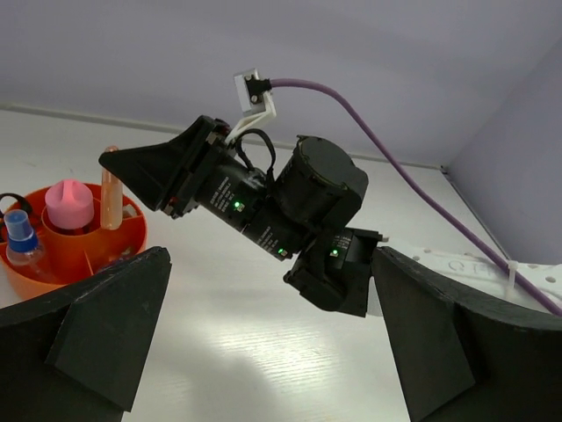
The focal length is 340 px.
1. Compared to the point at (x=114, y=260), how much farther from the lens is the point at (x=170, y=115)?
around 311 mm
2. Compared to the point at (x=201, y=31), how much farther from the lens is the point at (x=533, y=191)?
around 215 mm
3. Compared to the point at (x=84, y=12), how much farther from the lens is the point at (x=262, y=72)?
around 148 mm
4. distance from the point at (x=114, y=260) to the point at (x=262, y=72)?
around 476 mm
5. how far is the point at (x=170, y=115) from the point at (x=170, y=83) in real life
around 72 mm
